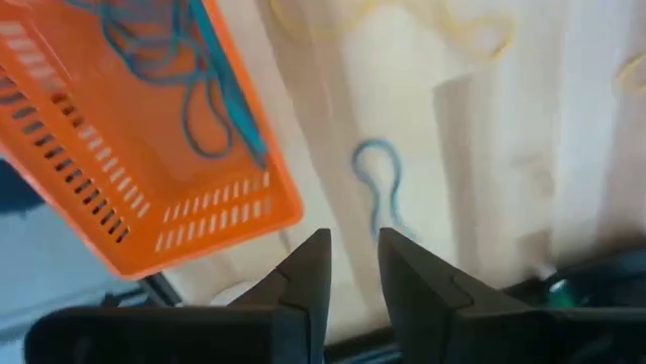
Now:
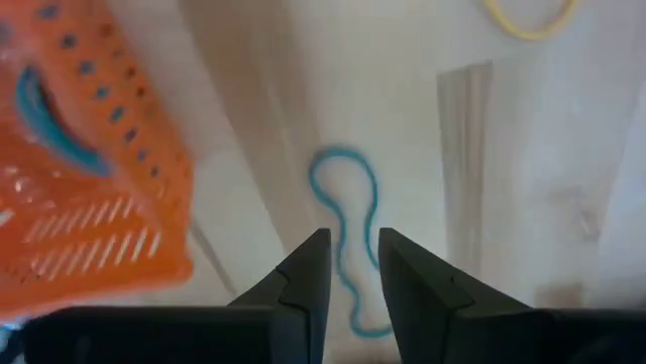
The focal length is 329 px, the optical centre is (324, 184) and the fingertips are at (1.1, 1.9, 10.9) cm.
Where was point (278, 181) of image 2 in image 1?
[331, 167]
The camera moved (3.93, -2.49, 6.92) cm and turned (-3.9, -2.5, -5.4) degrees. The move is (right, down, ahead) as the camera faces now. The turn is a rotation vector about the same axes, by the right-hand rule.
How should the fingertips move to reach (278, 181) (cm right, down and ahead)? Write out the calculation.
In image 1: (331, 167)
Lens distortion: small
Without the rotation = (331, 167) rotated by (3.9, 2.5, 5.4) degrees = (348, 146)
Shift in x = 348 - 278 = 70 px
Pixels from centre = 348 - 324 = 24 px
Depth = (focal length * move right - pixels from centre * move ahead) / shift = (329 * 3.93 - 24 * 6.92) / 70 = (1292.97 - 166.08) / 70 = 1126.89 / 70 = 16.1 cm
Right of the camera = (x - centre x) * depth / focal length = (278 - 324) * 16.1 / 329 = -2.3 cm
Down from the camera = (y - centre y) * depth / focal length = (181 - 184) * 16.1 / 329 = -0.1 cm
Offset = (right, down, depth) - fingertips = (-2.3, -0.1, 16.1) - (1.1, 1.9, 10.9) = (-3.4, -2.0, 5.2) cm
Would the fingertips close on that exact spot? no
